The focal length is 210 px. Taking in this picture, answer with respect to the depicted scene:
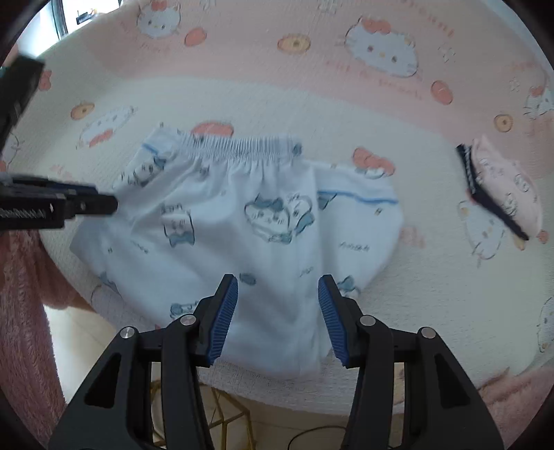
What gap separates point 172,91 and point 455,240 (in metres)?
0.528

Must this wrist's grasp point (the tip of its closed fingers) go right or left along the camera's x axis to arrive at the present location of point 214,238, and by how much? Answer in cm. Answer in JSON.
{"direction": "left", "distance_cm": 4.6}

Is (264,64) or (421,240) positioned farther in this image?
(264,64)

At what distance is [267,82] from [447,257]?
40.4 cm

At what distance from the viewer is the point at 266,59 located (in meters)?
0.364

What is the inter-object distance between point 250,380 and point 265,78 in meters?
0.458

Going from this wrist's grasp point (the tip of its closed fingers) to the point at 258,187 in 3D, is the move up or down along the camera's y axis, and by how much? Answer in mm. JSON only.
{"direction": "up", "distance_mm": 69}

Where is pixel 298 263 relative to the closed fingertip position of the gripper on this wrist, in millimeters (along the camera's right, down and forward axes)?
(14, -12, 15)

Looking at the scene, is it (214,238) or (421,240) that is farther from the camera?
(421,240)

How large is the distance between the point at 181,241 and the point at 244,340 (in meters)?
0.087

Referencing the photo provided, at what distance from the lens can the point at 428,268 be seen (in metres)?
0.191

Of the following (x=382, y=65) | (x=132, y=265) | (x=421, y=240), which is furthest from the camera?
(x=382, y=65)

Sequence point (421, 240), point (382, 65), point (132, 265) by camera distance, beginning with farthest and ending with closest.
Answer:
point (382, 65) → point (421, 240) → point (132, 265)

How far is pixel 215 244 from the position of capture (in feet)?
0.489

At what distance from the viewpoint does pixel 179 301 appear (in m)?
0.140

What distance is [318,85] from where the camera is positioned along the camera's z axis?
339mm

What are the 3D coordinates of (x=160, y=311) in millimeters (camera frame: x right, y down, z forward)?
(-89, 64, 137)

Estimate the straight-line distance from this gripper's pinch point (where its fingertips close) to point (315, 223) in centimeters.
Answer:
5.7

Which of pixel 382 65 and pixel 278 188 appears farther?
pixel 382 65

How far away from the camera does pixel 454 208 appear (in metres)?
0.233

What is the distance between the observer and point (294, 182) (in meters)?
0.176

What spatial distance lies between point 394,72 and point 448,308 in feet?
1.667

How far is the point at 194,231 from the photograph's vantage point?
0.151m

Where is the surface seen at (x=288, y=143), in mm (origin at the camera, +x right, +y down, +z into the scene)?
(11, -77, 185)

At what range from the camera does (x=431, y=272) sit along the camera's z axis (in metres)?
0.189

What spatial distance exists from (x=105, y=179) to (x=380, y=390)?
33.2 cm

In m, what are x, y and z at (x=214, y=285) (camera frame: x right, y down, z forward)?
(-0.044, 0.042, 0.144)
